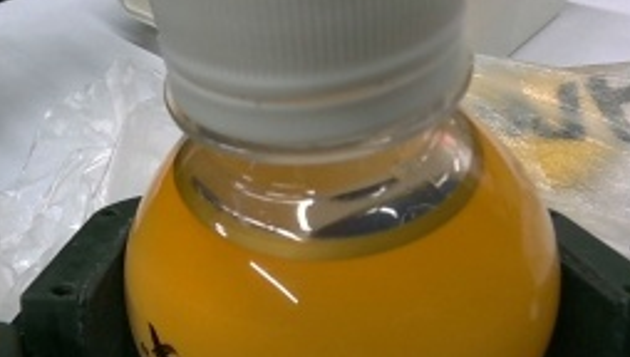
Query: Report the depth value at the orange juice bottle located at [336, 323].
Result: 60 millimeters.
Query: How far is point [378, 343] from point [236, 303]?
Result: 17 millimeters.
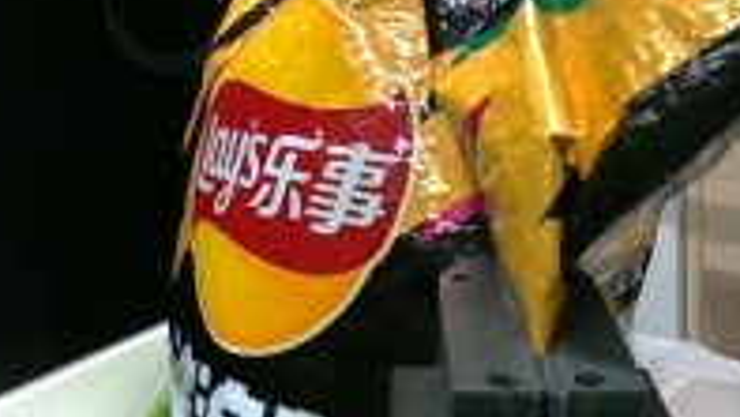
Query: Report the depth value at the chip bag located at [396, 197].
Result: 128 millimeters.
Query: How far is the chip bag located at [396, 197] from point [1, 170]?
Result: 1448 millimeters.
